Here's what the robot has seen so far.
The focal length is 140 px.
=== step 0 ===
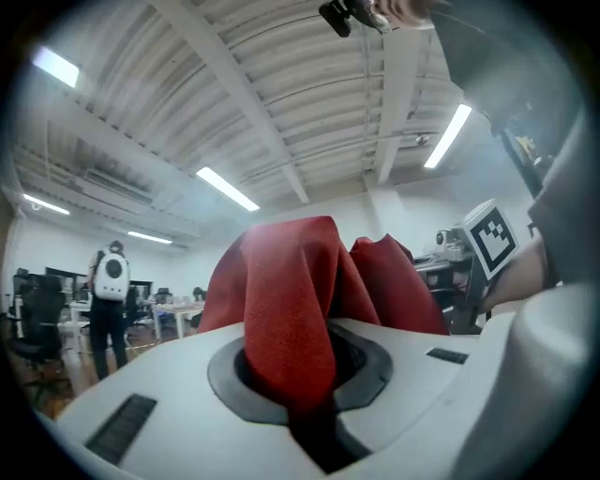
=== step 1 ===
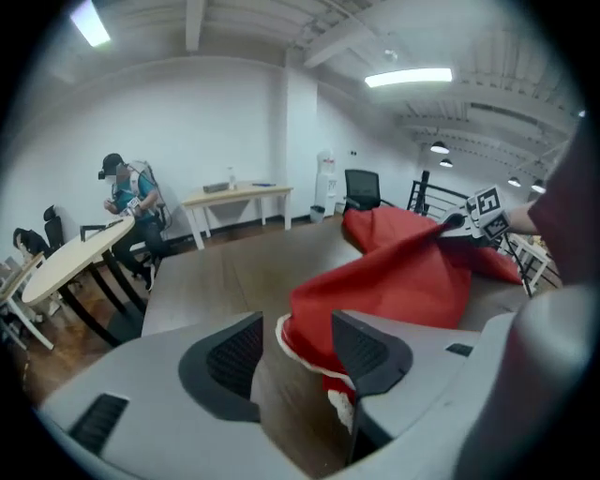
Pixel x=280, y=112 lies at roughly 5.8 ft from the camera.
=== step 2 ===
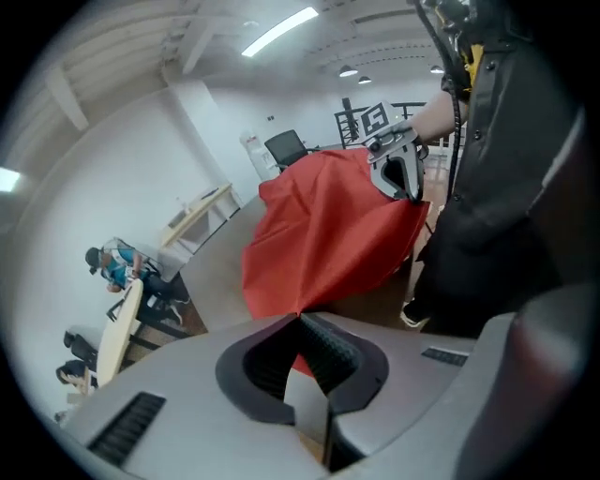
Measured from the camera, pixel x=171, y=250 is 6.0 ft away.
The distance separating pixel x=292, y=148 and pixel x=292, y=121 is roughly 8.0 ft.
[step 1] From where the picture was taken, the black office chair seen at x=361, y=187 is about 5.4 ft away.
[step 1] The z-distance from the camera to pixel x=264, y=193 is 4.2 ft.
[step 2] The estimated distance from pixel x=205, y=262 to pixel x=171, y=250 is 7.0 ft.
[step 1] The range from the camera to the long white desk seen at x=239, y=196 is 3.8 ft.
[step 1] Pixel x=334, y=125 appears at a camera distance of 7.7 ft.
